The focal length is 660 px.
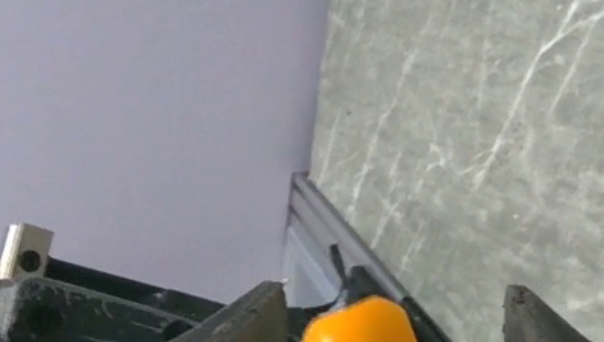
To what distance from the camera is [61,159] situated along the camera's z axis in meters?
0.684

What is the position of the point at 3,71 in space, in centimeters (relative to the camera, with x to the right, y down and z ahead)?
(-25.8, -8.6, 64.1)

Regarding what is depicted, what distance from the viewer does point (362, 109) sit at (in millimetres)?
607

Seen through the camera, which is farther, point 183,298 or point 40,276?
point 183,298

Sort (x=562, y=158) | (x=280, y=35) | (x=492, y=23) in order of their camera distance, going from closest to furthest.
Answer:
1. (x=562, y=158)
2. (x=492, y=23)
3. (x=280, y=35)

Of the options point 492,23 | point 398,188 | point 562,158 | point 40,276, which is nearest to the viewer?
point 40,276

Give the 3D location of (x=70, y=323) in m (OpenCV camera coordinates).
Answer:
(-0.056, 0.038, 0.174)

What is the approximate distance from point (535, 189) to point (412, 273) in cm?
16.9

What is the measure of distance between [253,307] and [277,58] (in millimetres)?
603

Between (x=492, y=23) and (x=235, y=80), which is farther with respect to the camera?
(x=235, y=80)

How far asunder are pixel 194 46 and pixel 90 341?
1.754ft

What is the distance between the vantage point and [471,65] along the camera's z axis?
436 millimetres

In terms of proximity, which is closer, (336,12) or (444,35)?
(444,35)

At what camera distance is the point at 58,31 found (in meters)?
0.641

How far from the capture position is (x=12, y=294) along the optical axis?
0.172 metres

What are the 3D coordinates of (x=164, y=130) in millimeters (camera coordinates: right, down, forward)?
(-135, -40, 704)

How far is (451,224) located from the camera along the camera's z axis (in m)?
0.463

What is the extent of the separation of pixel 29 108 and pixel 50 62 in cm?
4.7

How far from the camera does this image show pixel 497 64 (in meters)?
0.408

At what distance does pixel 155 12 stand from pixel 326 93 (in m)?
0.177

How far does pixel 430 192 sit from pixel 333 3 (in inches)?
10.25

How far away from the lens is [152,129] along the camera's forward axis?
0.700 metres

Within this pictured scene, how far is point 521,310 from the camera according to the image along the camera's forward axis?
118mm
